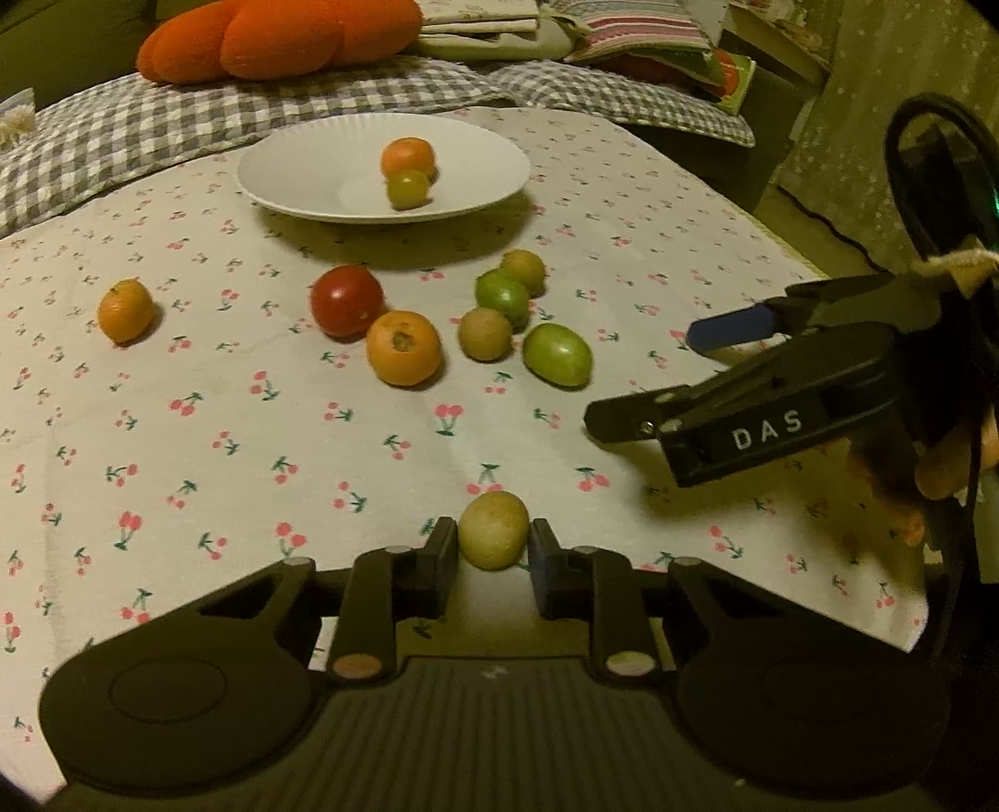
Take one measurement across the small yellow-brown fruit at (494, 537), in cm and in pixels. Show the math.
Real size ≈ 2.8 cm
Opposite edges: (494, 491), (494, 571)
Size in pixels = 571 − 491 = 80 px
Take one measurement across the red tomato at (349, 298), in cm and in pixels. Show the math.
Real size ≈ 3.5 cm
Opposite edges: (319, 327), (373, 276)
Size in pixels = √((373 − 319)² + (327 − 276)²) = 74 px
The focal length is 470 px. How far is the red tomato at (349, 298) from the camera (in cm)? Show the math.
Distance = focal length × real size ÷ size in pixels = 470 × 3.5 ÷ 74 = 22.2 cm
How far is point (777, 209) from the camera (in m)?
1.63
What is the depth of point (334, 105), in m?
0.38
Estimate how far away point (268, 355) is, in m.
0.21
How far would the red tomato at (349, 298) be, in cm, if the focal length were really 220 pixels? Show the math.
Distance = focal length × real size ÷ size in pixels = 220 × 3.5 ÷ 74 = 10.4 cm
